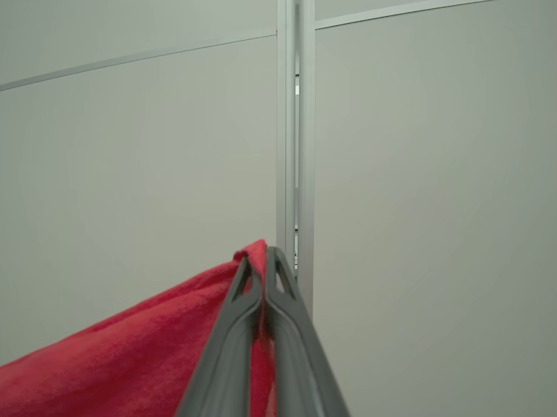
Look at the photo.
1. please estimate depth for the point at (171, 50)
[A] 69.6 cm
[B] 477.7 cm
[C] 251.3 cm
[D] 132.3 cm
A
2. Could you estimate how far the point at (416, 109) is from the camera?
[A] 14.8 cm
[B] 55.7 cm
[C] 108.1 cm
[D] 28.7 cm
B
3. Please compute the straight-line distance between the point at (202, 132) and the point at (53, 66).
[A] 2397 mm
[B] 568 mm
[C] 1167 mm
B
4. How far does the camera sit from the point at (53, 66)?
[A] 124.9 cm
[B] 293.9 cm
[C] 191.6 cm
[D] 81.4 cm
D
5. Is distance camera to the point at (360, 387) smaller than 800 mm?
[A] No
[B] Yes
B
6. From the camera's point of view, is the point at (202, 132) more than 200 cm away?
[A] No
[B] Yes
A
